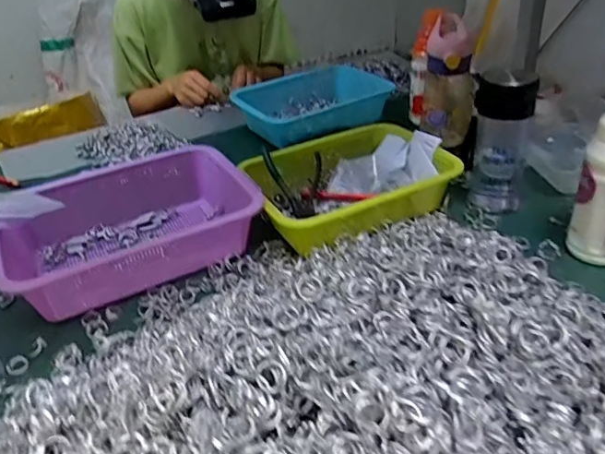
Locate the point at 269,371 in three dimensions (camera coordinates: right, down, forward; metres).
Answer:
(-0.023, 0.102, 0.372)

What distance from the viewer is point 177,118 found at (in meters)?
1.100

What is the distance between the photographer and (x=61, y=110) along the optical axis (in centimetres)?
150.8

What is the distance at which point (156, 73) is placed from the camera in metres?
1.230

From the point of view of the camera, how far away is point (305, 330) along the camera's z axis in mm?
406

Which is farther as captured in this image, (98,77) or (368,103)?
(98,77)

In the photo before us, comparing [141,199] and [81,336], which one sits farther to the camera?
[141,199]

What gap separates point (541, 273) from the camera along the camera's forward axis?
494mm

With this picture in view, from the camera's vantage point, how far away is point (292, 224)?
0.600 meters

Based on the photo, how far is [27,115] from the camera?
56.15 inches

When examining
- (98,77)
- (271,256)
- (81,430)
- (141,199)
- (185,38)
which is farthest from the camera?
(98,77)

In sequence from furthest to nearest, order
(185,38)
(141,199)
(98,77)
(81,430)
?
(98,77), (185,38), (141,199), (81,430)

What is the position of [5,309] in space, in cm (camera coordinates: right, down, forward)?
(-34.4, 9.6, 61.2)

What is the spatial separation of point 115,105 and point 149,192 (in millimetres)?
930

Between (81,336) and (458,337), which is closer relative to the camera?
(458,337)

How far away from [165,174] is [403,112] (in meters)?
0.491

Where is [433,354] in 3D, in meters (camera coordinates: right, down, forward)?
(0.098, 0.095, 0.394)

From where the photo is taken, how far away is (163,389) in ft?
1.144

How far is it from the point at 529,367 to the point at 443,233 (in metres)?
0.170

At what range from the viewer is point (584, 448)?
0.348 meters

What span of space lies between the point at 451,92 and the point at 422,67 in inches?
2.58

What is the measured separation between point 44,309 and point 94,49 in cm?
130.4

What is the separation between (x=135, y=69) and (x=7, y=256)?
746 millimetres
